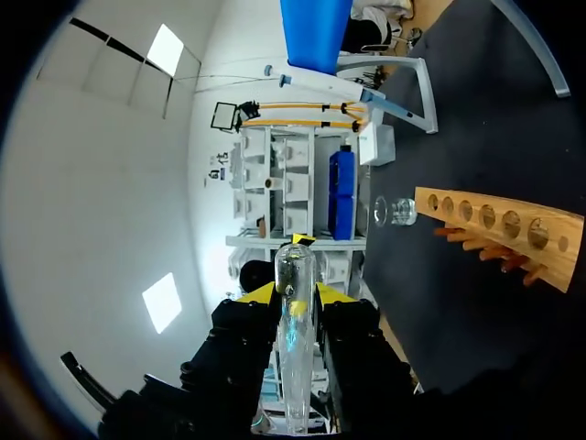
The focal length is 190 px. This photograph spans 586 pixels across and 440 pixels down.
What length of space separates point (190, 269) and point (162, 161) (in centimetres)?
159.8

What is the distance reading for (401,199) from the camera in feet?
1.22

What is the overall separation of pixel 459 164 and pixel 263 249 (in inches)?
84.99

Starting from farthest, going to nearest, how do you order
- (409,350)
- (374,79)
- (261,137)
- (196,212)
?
(196,212) → (374,79) → (261,137) → (409,350)

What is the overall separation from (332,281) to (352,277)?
18.65 inches

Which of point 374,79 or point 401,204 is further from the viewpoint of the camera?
point 374,79

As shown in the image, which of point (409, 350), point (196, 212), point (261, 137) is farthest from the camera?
point (196, 212)

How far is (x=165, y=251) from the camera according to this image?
1938 millimetres

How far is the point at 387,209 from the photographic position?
357mm

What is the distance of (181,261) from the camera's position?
2.28 metres

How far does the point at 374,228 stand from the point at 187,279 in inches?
107.29

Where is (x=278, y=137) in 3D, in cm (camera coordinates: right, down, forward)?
(-20.0, -85.9, 203.6)

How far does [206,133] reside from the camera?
7.453 feet

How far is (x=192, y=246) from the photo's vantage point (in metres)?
2.56

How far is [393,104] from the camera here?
9.02 inches

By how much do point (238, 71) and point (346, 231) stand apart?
256.5 cm

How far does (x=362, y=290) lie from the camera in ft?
6.36

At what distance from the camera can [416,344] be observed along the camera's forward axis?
0.915 ft

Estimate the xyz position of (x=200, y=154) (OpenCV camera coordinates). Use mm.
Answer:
(-1307, -812, 2323)

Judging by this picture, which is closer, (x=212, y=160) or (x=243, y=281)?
(x=243, y=281)

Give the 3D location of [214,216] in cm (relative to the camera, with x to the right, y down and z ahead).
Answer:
(-111.2, 3.7, 245.9)

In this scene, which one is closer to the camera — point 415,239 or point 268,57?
point 415,239

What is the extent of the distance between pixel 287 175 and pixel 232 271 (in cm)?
120.4
